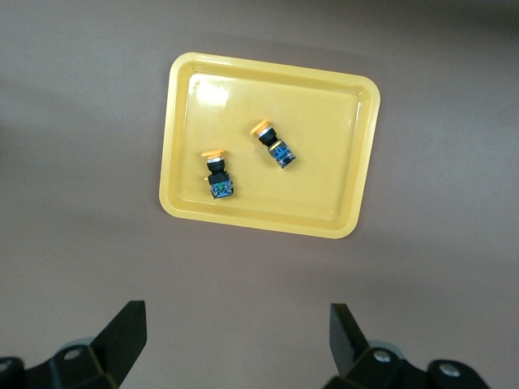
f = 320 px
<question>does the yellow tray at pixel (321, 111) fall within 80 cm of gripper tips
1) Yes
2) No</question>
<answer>1</answer>
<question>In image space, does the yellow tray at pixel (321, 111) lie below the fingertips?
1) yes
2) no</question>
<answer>2</answer>
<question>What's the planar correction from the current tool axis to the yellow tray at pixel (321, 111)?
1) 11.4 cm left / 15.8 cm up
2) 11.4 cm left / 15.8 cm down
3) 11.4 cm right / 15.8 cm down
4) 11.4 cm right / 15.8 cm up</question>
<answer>4</answer>
